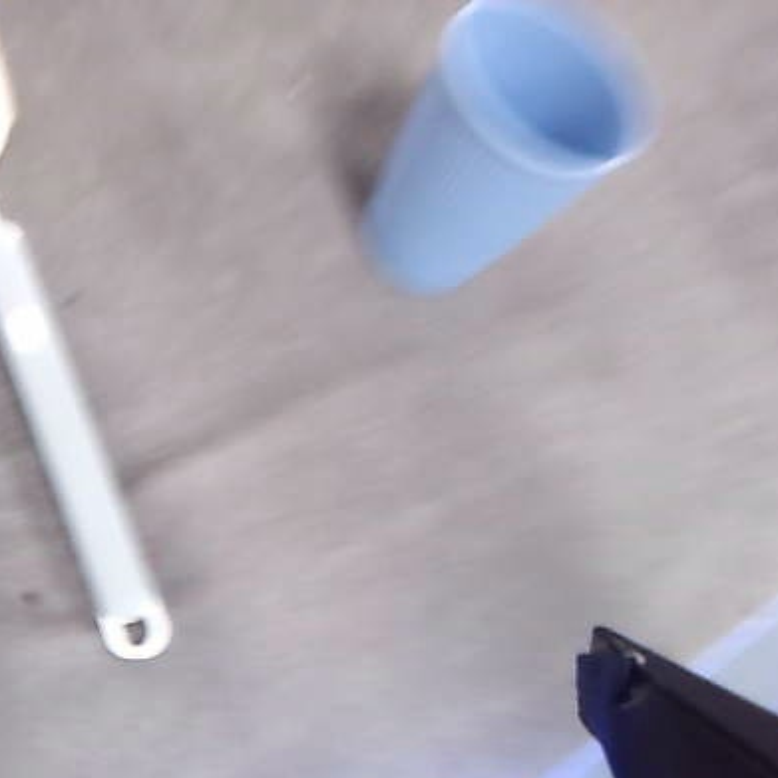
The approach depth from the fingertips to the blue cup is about 11.1 inches.
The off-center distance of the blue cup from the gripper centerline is 4.0 inches right.
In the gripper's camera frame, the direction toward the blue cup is up.
